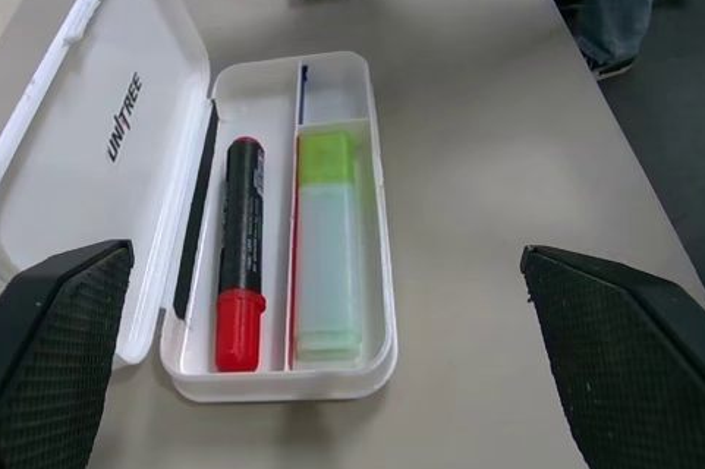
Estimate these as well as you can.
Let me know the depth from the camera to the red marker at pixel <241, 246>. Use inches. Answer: Looks like 9.3 in.
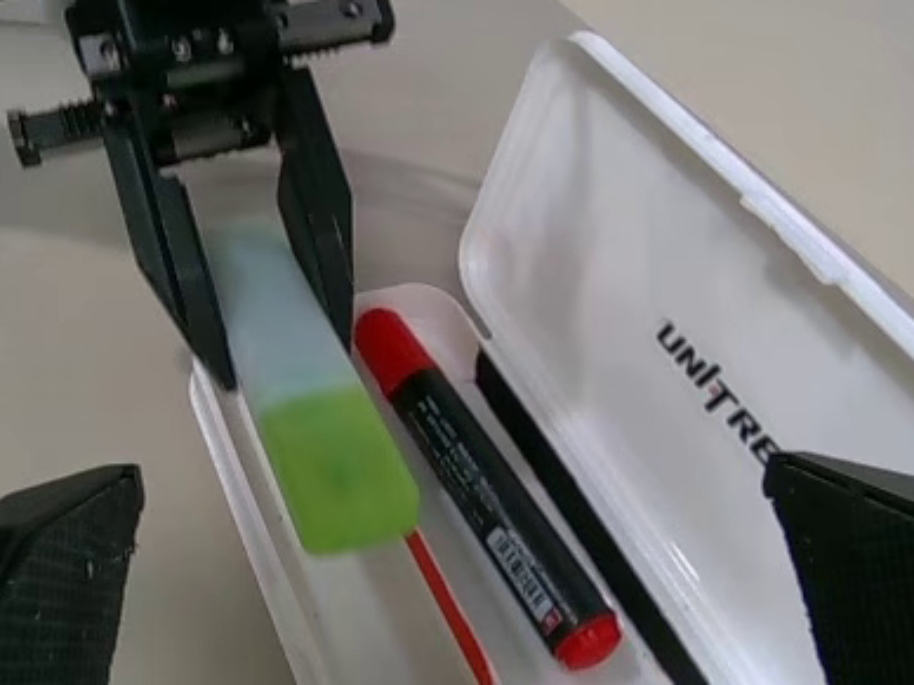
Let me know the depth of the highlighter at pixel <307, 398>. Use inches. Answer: Looks like 8.1 in.
